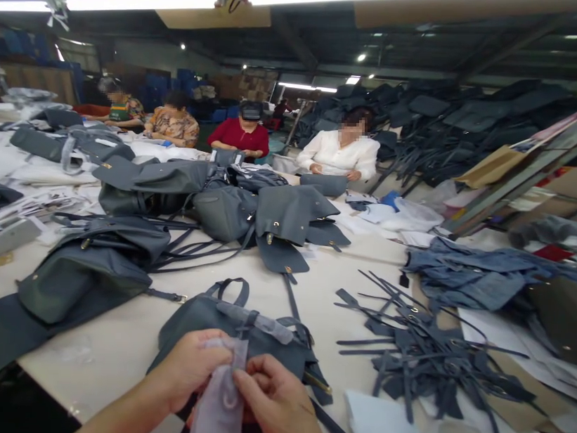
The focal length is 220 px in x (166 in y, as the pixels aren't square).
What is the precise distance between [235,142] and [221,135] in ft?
0.491

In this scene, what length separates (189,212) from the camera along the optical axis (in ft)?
2.820

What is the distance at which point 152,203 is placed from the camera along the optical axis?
0.768 metres

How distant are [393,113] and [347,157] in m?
0.871

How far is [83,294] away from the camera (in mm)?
432

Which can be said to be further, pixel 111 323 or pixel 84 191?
pixel 84 191

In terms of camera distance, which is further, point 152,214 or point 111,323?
point 152,214

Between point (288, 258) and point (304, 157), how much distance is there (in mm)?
1167

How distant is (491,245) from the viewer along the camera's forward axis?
1594 mm

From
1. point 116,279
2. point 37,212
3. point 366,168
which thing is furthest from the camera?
point 366,168

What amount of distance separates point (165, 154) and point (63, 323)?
3.746 feet

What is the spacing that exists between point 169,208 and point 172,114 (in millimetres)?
1189

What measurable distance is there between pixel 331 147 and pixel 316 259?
4.031ft

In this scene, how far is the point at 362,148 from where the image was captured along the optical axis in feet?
5.591

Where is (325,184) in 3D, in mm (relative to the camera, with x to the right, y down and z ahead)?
(192, -245, 1362)

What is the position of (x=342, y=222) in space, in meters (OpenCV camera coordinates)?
(0.241, 0.031, 1.218)

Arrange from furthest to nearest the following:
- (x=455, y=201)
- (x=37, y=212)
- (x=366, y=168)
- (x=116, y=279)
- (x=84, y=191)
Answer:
(x=366, y=168), (x=455, y=201), (x=84, y=191), (x=37, y=212), (x=116, y=279)

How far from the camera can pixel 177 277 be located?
2.081 feet

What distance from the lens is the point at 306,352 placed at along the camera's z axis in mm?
405

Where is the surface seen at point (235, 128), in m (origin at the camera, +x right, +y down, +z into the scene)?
(-0.434, -0.983, 1.754)

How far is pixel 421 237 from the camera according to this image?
1.304 metres

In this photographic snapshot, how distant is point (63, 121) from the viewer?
1048 mm

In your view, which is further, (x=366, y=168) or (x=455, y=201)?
(x=366, y=168)
